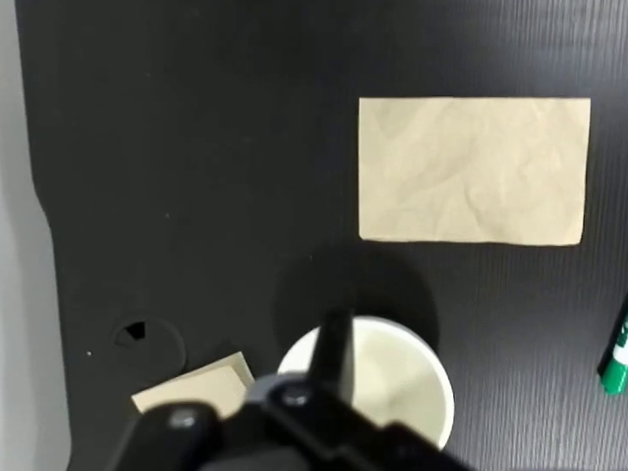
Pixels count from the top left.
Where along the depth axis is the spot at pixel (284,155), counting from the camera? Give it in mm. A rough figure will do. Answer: 483
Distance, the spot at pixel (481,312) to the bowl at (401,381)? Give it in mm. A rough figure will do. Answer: 82
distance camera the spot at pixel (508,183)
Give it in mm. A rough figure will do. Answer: 451
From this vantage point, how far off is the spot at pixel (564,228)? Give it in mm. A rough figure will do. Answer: 447
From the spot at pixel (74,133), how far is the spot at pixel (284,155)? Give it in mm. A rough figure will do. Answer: 160
